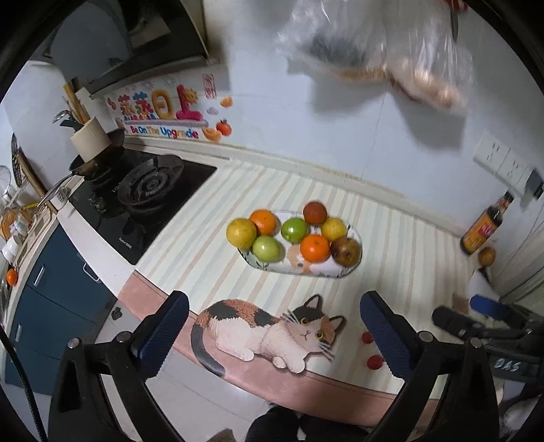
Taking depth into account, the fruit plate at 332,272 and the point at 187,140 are 698 mm apart.
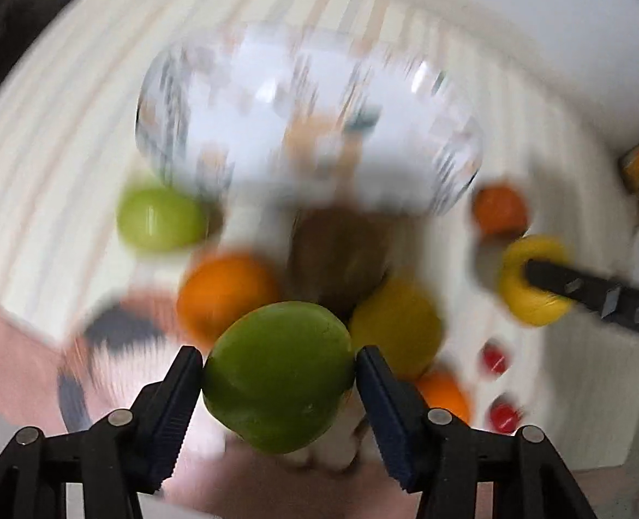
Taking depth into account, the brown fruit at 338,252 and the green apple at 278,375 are 107 mm apart.
